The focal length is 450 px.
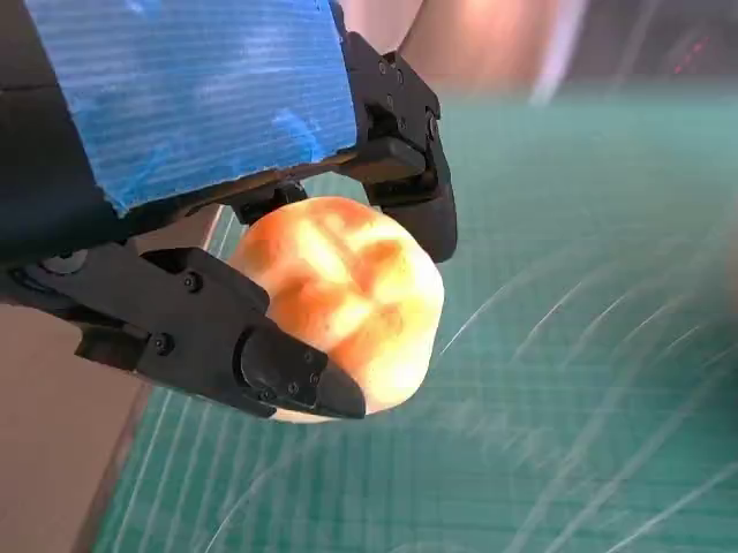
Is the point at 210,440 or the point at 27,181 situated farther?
the point at 210,440

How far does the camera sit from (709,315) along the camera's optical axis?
231mm

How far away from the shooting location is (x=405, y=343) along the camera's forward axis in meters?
0.128

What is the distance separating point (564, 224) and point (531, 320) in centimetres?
7.9

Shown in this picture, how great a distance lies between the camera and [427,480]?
0.183 meters

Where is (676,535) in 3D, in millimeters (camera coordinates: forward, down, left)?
(169, 97, -117)

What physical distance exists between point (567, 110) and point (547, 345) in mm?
226

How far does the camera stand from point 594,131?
0.337m

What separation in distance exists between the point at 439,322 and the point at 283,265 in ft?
0.432

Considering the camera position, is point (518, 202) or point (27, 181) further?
point (518, 202)

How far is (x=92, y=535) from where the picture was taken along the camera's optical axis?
172 mm

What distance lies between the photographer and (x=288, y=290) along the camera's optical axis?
11.5 centimetres

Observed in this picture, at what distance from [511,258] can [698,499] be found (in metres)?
0.137

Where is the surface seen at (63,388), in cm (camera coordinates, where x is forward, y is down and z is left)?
(21.1, 5.2, 14.3)

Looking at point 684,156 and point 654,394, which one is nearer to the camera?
point 654,394

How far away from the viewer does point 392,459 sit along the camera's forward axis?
18.9cm

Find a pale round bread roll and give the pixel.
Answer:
(340, 294)

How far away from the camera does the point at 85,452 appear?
192 mm
